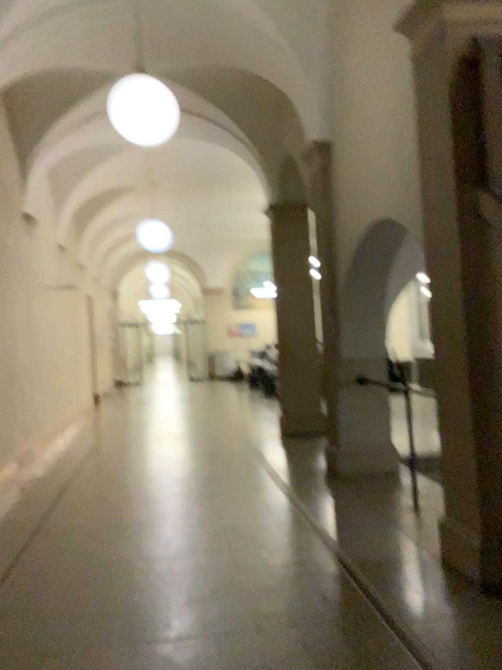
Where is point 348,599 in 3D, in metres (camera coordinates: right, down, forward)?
(0.52, 1.40, 4.23)

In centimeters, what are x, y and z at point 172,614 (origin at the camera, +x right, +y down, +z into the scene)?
(-40, 144, 414)

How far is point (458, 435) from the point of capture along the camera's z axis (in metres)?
4.35

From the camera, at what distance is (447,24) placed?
4.40 metres

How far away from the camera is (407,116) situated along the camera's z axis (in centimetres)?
492

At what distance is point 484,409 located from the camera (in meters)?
4.25

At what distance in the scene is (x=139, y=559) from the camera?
5075mm

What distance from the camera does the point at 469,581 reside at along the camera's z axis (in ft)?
14.4

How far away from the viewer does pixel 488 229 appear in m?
4.16

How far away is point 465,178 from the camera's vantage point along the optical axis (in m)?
4.32

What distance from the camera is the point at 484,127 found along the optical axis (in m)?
4.16

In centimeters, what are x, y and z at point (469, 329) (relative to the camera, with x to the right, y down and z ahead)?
(120, -3, 431)
